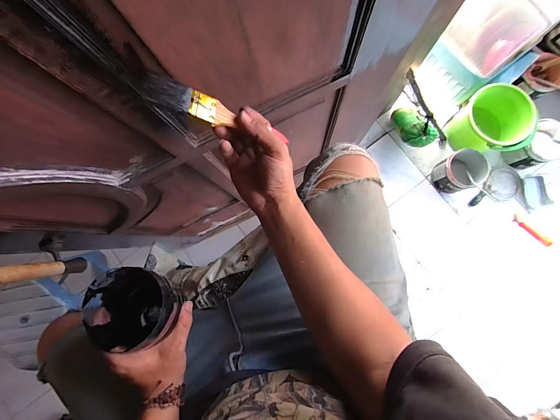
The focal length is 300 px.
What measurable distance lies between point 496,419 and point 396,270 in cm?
24.4

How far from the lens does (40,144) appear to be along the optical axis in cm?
32.4

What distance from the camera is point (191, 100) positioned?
0.31 meters

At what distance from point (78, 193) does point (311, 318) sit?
412 millimetres

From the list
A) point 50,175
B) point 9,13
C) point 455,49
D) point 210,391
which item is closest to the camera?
point 9,13

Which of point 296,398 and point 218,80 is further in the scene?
point 218,80

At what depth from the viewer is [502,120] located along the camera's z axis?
4.826 ft

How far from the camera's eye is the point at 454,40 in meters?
1.42

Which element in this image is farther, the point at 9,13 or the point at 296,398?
the point at 296,398

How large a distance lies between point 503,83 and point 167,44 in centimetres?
173.3

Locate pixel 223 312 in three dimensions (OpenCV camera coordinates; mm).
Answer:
(-81, 146, 429)

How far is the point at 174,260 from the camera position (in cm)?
67.7

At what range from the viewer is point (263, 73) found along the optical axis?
0.38 m

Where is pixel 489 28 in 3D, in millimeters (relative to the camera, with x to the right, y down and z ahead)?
(915, -793, 1311)

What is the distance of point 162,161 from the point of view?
0.48m

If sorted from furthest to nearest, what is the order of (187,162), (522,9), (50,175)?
(522,9)
(187,162)
(50,175)

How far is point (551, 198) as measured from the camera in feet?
4.98

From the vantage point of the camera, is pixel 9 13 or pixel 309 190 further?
pixel 309 190

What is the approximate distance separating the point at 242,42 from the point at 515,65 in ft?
5.76

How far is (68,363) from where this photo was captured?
0.44m

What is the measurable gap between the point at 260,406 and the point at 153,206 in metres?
0.53

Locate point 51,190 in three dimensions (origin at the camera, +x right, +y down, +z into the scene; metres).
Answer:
(-0.330, -0.028, 0.433)

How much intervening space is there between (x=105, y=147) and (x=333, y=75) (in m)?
0.35
